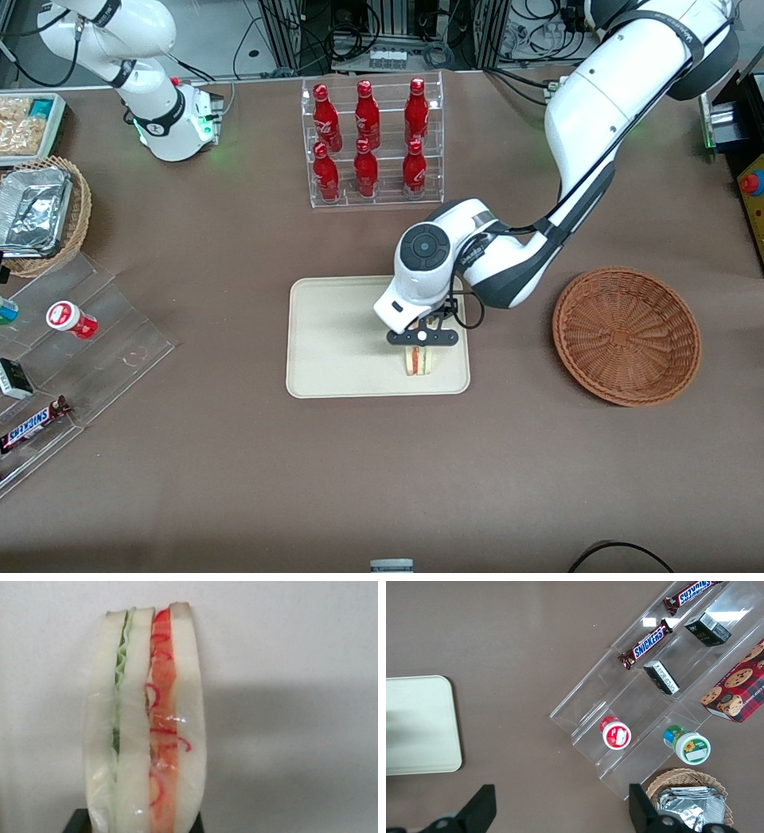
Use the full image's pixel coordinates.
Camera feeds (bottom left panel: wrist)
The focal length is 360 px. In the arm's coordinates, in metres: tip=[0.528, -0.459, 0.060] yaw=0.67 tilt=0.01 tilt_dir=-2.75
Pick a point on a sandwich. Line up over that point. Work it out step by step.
Sandwich: pixel (145, 753)
Where the gripper would land: (138, 826)
Offset right in the picture ~ 0.005 m
Offset up in the picture ~ 0.040 m
Picture right, in the arm's axes = (cos(yaw), sin(yaw)) = (cos(0.67), sin(0.67)) = (0.784, 0.621)
Picture up, in the arm's axes = (-sin(yaw), cos(yaw)) = (-0.621, 0.784)
Move = offset right * picture right + offset up * picture up = 0.005 * (0.784, 0.621) + 0.040 * (-0.621, 0.784) = (-0.021, 0.034) m
New position = tip + move = (0.528, -0.459) + (-0.021, 0.034) = (0.507, -0.425) m
Distance to move = sqrt((-0.021)**2 + 0.034**2) = 0.040 m
Already lined up (within 0.02 m)? 0.040 >= 0.02, so no
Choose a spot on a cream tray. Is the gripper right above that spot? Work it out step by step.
Cream tray: pixel (330, 624)
Where the gripper would land: (138, 826)
Offset right in the picture ~ 0.105 m
Offset up in the picture ~ 0.093 m
Picture right, in the arm's axes = (cos(yaw), sin(yaw)) = (cos(0.67), sin(0.67)) = (0.784, 0.621)
Picture up, in the arm's axes = (-sin(yaw), cos(yaw)) = (-0.621, 0.784)
Move = offset right * picture right + offset up * picture up = 0.105 * (0.784, 0.621) + 0.093 * (-0.621, 0.784) = (0.025, 0.138) m
New position = tip + move = (0.528, -0.459) + (0.025, 0.138) = (0.553, -0.321) m
Distance to move = sqrt(0.025**2 + 0.138**2) = 0.140 m
Lined up (within 0.02 m)? 0.140 >= 0.02, so no
